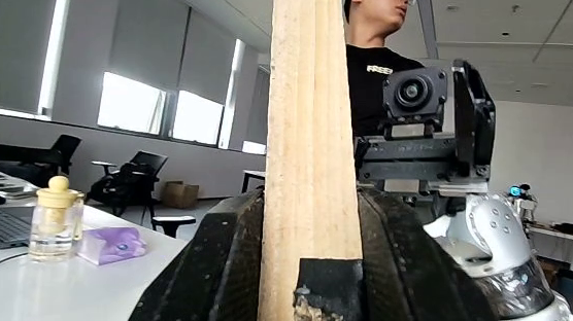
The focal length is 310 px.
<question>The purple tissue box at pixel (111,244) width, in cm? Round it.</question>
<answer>8 centimetres.</answer>
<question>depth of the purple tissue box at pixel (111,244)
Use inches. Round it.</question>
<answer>29 inches.</answer>
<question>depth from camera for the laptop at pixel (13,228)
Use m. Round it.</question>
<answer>0.79 metres.</answer>
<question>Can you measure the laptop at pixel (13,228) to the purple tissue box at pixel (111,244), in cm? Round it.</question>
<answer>28 centimetres.</answer>
